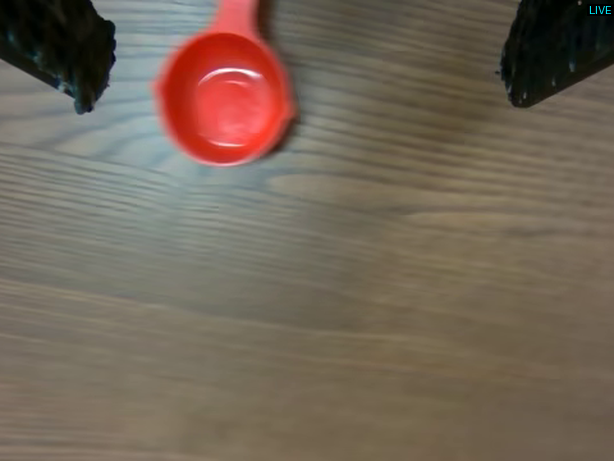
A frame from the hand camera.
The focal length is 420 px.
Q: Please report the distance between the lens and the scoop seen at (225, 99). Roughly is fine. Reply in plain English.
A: Measured from the camera, the scoop seen at (225, 99) is 22 centimeters away.
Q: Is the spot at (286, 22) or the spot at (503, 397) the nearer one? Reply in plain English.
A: In the comparison between the spot at (286, 22) and the spot at (503, 397), the closer to the camera is the spot at (286, 22).
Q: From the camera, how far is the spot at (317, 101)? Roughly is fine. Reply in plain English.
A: The spot at (317, 101) sits 23 centimeters from the camera.
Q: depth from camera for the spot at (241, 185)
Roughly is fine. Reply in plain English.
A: The spot at (241, 185) has a depth from the camera of 25 centimeters.
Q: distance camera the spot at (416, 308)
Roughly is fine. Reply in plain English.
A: The distance between the camera and the spot at (416, 308) comes out to 27 centimeters.
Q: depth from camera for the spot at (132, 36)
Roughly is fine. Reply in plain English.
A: The distance between the lens and the spot at (132, 36) is 22 centimeters.
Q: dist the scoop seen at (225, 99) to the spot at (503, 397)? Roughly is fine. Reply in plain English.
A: From the scoop seen at (225, 99) to the spot at (503, 397) it is 27 centimeters.
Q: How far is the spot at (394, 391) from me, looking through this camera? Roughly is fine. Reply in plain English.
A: Judging by eye, the spot at (394, 391) is 29 centimeters from the camera.
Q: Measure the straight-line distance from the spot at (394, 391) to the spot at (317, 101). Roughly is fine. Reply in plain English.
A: The estimated distance from the spot at (317, 101) to the spot at (394, 391) is 20 centimeters.
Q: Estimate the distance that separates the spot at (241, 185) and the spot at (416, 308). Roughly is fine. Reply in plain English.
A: Measured point to point, the spot at (241, 185) and the spot at (416, 308) are 14 centimeters apart.
